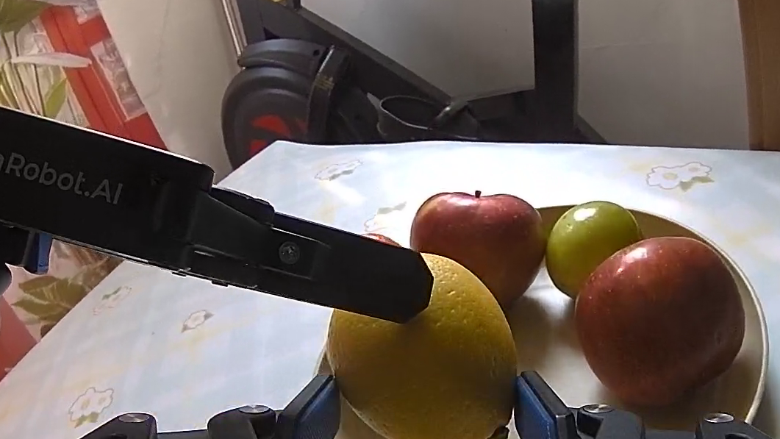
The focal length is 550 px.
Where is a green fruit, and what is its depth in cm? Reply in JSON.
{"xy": [589, 233], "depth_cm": 24.0}
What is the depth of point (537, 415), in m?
0.113
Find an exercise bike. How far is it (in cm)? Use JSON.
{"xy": [306, 84], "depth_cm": 95.7}
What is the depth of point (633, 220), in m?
0.243
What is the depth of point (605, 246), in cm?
23.7
